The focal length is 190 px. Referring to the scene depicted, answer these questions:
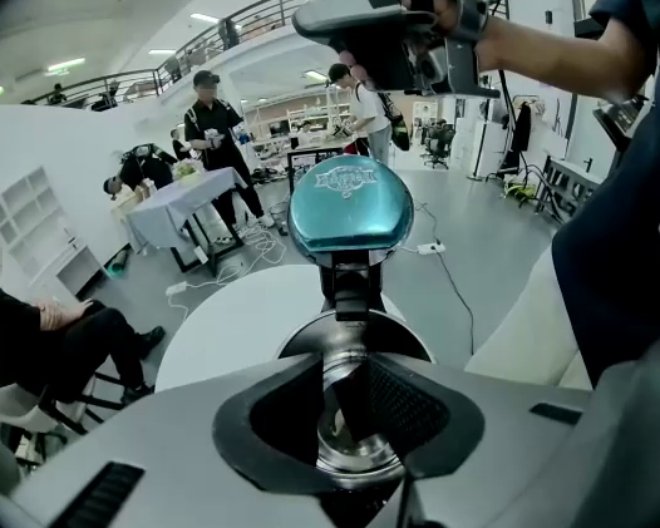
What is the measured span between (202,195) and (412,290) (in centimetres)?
176.2

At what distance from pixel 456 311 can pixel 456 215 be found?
4.817ft

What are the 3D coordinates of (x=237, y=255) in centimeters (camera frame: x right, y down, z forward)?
(-102.4, -9.7, 203.0)

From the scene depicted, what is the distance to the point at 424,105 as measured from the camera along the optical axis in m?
3.636

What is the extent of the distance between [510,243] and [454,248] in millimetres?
710

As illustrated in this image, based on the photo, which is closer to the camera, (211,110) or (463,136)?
(211,110)

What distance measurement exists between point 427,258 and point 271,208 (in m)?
2.295

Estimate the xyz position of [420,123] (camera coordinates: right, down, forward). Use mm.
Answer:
(2259, -3629, 3900)

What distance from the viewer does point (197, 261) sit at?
1962 mm

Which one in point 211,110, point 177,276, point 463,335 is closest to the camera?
point 463,335

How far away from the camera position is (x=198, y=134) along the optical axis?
4.978 ft

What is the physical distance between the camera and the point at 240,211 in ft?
9.761

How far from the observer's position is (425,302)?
120.3 centimetres

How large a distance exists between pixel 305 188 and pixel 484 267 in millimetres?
1798

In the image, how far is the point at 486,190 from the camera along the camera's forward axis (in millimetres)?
2544

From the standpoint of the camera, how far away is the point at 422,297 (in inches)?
48.77

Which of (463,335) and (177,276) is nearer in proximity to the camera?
(463,335)

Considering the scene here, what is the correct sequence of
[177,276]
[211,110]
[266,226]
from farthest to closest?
[266,226]
[177,276]
[211,110]

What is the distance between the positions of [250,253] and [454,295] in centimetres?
197.8

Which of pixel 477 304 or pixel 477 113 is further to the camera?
pixel 477 113

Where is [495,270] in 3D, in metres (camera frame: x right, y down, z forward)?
(1.406, 0.055, 1.297)

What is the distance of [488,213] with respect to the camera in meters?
1.969

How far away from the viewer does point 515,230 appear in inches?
64.80
